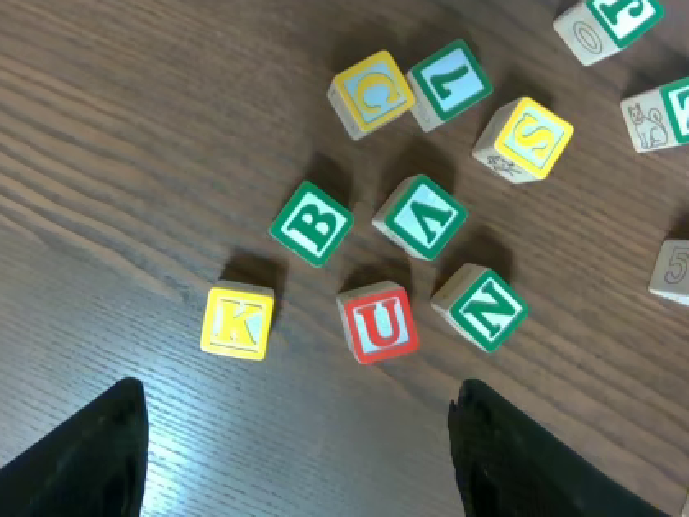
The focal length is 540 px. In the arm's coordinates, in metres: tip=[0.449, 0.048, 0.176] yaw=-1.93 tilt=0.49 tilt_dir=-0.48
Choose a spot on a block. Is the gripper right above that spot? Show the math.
Block: at (617, 13)
Spot straight below the gripper: (272, 304)
Offset right in the image ≈ 0.163 m
Offset up in the image ≈ 0.139 m
Image right, in the arm's axes = (cos(yaw), sin(yaw)) = (cos(-1.93), sin(-1.93)) = (-0.352, -0.936)
Image up, in the arm's axes = (-sin(yaw), cos(yaw)) = (0.936, -0.352)
Move = offset right × image right + offset up × image up = 0.163 × (-0.352, -0.936) + 0.139 × (0.936, -0.352) = (0.073, -0.201) m
Goal = tip + move = (0.449, 0.048) + (0.073, -0.201) = (0.522, -0.153) m
Distance to move = √(0.073² + (-0.201)²) = 0.214 m
Lined up (within 0.02 m)? 0.214 ≥ 0.02, so no
